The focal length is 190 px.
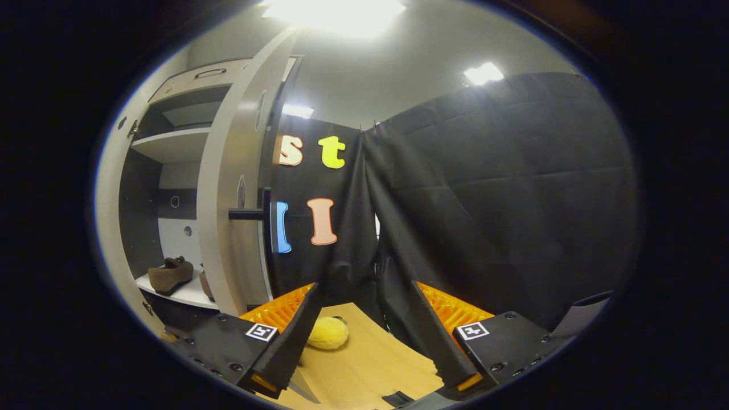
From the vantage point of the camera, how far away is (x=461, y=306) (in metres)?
0.09

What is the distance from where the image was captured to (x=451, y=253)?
2.321 feet

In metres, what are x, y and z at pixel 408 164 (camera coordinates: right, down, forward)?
(0.235, -0.277, 0.934)

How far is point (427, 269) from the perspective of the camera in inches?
32.35

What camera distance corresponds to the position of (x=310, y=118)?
111.1 cm

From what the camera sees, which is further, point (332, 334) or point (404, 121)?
point (404, 121)

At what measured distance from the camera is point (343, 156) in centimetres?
125.3

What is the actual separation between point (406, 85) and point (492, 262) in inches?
66.97

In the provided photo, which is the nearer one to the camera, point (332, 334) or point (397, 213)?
point (332, 334)

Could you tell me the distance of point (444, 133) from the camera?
2.414 ft

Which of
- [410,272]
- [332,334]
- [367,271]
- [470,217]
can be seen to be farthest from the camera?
[367,271]

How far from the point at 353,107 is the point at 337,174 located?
70.4 cm

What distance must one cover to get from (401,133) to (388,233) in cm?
68.7

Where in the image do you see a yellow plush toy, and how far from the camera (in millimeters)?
(328, 333), 487 millimeters

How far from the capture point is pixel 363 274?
45.77 inches

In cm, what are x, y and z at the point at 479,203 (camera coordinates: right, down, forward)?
(44.4, -2.6, 60.7)

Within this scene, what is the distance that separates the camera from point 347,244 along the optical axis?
119.6 cm

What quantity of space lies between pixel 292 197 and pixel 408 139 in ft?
2.57
